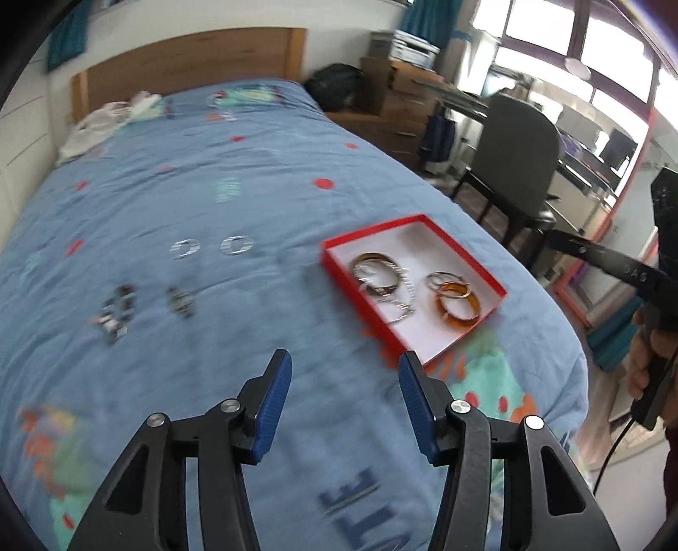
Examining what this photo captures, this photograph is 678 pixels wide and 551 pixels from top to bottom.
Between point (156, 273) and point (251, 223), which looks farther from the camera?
point (251, 223)

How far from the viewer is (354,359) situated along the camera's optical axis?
276mm

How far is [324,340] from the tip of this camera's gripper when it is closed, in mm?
157

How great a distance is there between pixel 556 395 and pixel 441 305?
0.798 feet

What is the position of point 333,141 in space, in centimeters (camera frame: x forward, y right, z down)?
(73.7, -3.4, -46.8)

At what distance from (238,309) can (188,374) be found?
99 millimetres

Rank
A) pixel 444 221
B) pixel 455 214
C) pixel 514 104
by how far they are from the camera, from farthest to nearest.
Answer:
pixel 514 104 → pixel 455 214 → pixel 444 221

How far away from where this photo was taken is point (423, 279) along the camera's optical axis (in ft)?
1.254

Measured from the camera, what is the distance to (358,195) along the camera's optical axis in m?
0.507

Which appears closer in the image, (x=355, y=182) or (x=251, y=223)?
(x=251, y=223)

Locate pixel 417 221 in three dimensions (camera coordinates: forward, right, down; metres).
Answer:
(0.436, 0.129, -0.119)

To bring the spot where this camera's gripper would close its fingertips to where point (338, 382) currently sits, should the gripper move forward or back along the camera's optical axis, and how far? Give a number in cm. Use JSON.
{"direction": "forward", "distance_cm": 12.7}

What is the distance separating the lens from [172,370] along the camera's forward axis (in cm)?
23.0

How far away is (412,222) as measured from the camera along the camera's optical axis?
0.434 m

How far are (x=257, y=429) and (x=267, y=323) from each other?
0.229 m

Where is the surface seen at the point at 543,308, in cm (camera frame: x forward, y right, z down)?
(38.7, 37.8, 3.8)

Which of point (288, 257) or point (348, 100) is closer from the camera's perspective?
point (288, 257)

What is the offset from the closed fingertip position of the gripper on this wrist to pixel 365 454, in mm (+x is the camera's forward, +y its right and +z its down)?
(87, 21, 126)

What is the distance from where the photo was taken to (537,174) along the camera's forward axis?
734 millimetres

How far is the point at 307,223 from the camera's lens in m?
0.421

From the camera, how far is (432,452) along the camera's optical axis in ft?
0.206

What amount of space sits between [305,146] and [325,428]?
70.0 cm

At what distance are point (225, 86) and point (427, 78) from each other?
4.160ft

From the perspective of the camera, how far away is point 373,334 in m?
0.300

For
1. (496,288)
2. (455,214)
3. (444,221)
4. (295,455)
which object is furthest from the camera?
(455,214)

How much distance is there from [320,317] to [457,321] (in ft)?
0.612

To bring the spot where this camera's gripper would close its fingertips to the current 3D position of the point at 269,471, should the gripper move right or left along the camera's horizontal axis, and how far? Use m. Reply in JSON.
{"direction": "left", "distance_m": 0.069}
